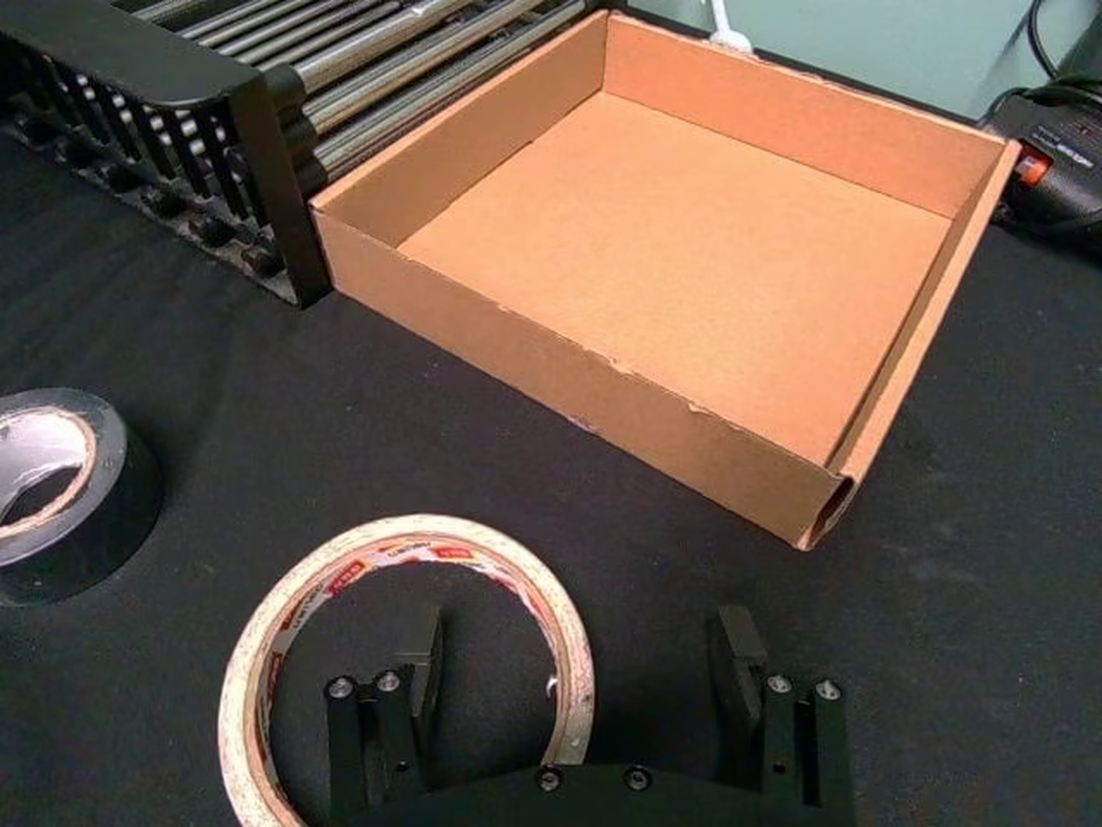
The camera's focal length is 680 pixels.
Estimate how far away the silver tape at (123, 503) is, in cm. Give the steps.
Physical size ≈ 5.9 cm
Opposite edges: (81, 391), (81, 591)
Size in pixels = 591 − 391 = 200 px
Depth = focal length × physical size / size in pixels = 680 × 5.9 / 200 = 20.1 cm
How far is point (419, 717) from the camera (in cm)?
14.9
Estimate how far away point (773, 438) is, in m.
0.227
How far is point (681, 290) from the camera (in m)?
0.269
